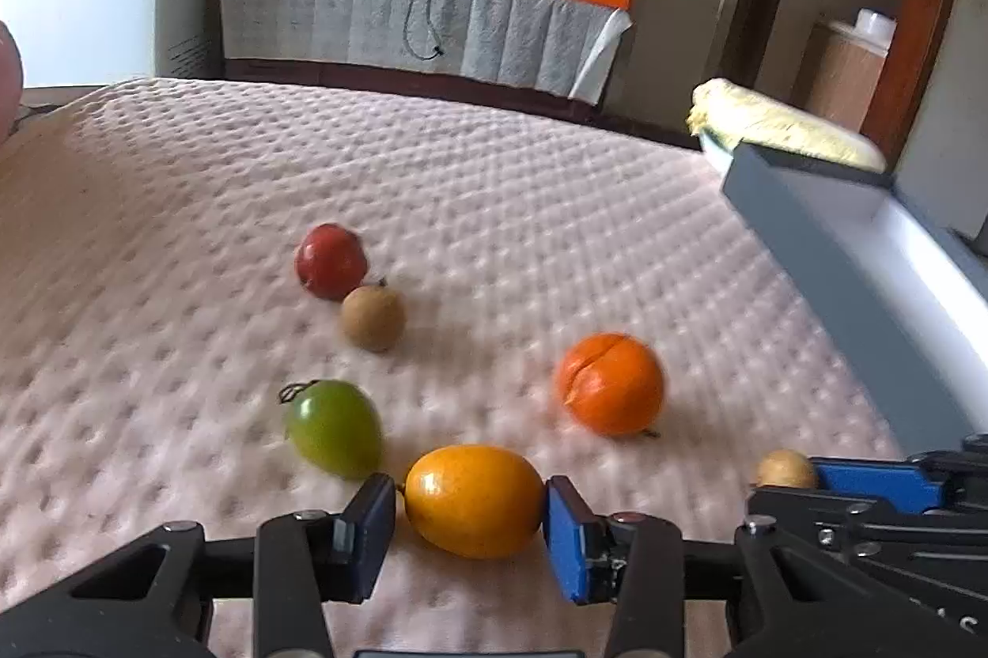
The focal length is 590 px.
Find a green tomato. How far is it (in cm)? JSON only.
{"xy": [333, 421], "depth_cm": 17.3}
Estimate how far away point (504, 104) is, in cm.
170.3
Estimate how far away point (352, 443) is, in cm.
17.4
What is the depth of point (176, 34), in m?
1.447
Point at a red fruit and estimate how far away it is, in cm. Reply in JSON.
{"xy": [333, 267], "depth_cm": 24.3}
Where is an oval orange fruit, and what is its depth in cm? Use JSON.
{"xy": [610, 378], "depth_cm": 20.3}
